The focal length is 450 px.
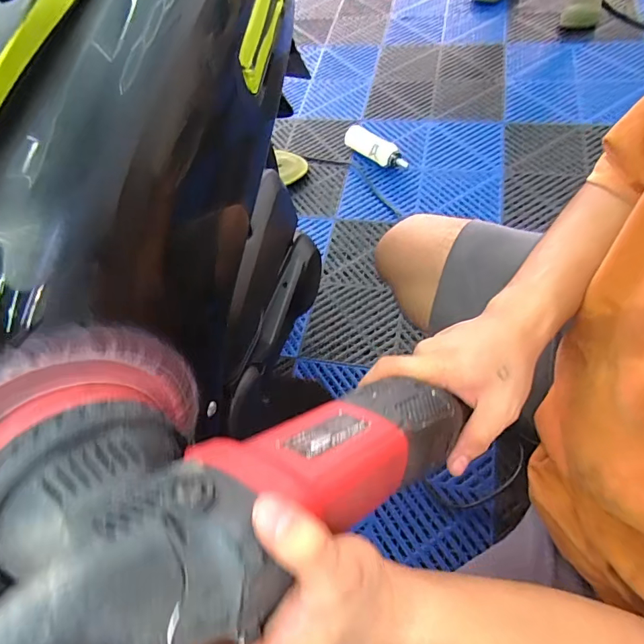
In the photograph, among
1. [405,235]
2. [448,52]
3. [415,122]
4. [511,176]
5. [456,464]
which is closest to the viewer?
[456,464]

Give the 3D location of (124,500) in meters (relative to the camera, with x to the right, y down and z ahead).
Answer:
(-0.089, 0.080, 0.201)

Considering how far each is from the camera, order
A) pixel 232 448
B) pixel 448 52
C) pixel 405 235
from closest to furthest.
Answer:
1. pixel 232 448
2. pixel 405 235
3. pixel 448 52

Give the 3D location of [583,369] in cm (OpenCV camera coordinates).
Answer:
(23.2, 4.2, 39.7)

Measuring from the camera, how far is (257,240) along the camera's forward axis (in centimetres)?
49.4

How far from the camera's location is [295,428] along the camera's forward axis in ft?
0.887

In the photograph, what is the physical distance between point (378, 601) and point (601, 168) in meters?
0.406

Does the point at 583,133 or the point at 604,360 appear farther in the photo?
the point at 583,133

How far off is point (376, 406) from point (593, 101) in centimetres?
134.2

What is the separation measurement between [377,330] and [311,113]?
0.812m

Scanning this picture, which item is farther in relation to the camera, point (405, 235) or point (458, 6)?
point (458, 6)

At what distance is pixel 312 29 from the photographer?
1.656m

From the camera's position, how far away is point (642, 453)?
296 millimetres

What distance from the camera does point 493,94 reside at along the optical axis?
132.3 centimetres

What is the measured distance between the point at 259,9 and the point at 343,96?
111.6cm

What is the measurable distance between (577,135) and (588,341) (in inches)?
40.30

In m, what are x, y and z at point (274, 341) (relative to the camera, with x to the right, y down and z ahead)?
(-0.062, 0.025, 0.581)

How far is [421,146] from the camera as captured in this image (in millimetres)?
1238

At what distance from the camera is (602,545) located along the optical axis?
0.355 metres

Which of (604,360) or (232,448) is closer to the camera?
(232,448)

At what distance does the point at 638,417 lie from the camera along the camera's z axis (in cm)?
29.9

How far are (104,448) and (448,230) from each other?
0.511m

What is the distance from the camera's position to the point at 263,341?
561 mm
